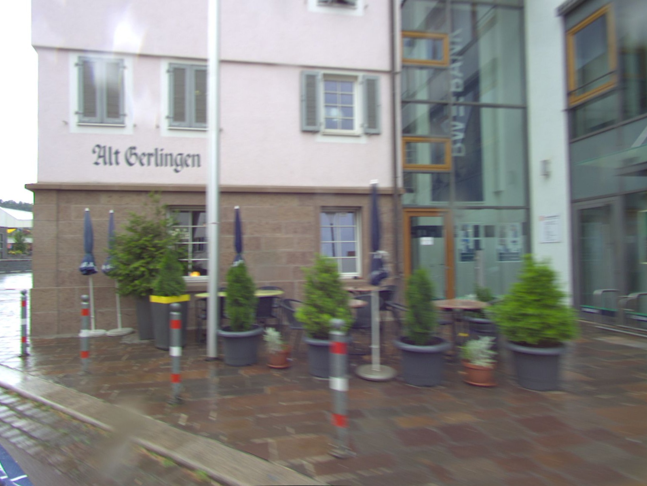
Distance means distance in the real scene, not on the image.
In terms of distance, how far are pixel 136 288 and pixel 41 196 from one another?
2.62 meters

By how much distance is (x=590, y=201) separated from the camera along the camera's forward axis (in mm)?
7829

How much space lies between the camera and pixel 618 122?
7.29m

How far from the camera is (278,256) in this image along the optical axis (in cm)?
780

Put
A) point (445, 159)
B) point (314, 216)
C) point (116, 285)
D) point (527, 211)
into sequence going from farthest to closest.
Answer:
point (445, 159) > point (527, 211) > point (314, 216) > point (116, 285)

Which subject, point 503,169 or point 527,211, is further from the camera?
point 503,169

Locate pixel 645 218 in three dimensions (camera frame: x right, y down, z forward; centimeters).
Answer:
(551, -40, 716)

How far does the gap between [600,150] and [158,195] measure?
8.02 metres

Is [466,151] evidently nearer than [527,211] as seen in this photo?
No

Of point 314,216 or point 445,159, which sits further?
point 445,159

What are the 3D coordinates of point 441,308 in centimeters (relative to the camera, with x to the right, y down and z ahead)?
(254, 137, 883)

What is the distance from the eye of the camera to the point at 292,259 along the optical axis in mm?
7873

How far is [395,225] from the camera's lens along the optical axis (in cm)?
826

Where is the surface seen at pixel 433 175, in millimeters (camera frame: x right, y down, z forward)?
(2775, -1651, 10325)

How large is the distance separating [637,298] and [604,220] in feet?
7.79

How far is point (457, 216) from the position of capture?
8946 millimetres

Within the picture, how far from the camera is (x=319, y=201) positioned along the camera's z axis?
802 centimetres

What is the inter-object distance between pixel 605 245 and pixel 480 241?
341cm

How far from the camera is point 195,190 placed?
7.51m

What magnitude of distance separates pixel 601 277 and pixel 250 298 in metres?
6.72

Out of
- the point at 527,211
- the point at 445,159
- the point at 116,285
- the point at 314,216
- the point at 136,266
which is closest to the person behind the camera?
the point at 136,266

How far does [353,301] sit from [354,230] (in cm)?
161

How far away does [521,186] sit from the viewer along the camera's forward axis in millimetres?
9493
